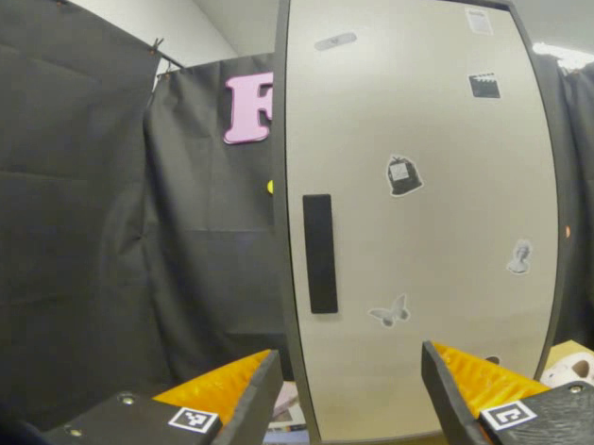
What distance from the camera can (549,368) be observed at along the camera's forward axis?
1.738 feet

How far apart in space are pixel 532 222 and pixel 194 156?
1.093m

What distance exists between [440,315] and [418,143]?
0.861 ft

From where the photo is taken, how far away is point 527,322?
337 mm

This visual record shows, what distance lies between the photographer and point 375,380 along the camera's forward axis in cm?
37.1

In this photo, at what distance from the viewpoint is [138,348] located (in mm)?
922

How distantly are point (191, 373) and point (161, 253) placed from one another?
57.4 centimetres

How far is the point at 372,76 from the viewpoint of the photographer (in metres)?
0.353

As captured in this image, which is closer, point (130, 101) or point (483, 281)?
point (483, 281)

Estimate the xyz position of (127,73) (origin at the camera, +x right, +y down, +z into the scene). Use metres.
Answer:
(-0.732, -0.655, 0.952)

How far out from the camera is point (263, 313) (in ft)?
3.349

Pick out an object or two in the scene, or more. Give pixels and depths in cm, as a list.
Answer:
- black vertical handle [320,255]: 36.6 cm
- cabinet [420,225]: 35.3 cm

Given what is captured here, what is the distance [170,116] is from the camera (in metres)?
1.114

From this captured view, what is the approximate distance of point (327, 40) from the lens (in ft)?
1.175

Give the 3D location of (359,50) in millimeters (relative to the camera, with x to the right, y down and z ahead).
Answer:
(80, -275, 354)

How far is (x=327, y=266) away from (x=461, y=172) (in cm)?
22.2

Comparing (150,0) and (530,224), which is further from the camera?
(150,0)

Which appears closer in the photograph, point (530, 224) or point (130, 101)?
point (530, 224)
